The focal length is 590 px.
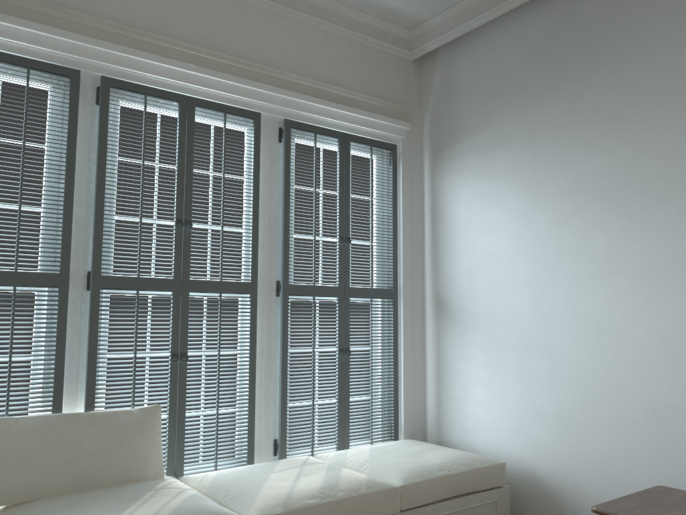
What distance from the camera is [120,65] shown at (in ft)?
9.62

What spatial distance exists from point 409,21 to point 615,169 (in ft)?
5.73

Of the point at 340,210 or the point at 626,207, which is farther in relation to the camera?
the point at 340,210

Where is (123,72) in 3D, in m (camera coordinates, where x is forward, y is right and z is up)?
(2.96, -1.09, 0.92)

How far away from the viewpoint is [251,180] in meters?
3.31

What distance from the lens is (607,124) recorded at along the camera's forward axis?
3004 mm

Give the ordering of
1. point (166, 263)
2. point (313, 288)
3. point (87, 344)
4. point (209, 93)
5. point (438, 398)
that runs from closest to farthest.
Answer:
point (87, 344) < point (166, 263) < point (209, 93) < point (313, 288) < point (438, 398)

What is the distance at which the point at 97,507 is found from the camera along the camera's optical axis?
2.31 metres

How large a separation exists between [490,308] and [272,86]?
5.98 feet

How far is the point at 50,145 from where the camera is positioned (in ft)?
9.06

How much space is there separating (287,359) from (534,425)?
140cm

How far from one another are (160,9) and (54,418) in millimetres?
2071

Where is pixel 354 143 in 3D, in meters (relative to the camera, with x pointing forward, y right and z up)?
(3.84, 0.07, 0.73)

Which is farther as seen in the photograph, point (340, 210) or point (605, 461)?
point (340, 210)

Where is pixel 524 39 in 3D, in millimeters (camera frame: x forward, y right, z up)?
(3465, 1057, 1268)

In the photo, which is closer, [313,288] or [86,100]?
[86,100]

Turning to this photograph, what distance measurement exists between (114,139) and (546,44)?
238 cm

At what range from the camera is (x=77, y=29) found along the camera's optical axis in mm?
2822

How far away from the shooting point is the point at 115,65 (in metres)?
2.92

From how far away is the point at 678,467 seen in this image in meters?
2.62

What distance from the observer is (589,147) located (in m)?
3.08

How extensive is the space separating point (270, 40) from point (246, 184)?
87 cm

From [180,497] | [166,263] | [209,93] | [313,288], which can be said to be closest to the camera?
[180,497]
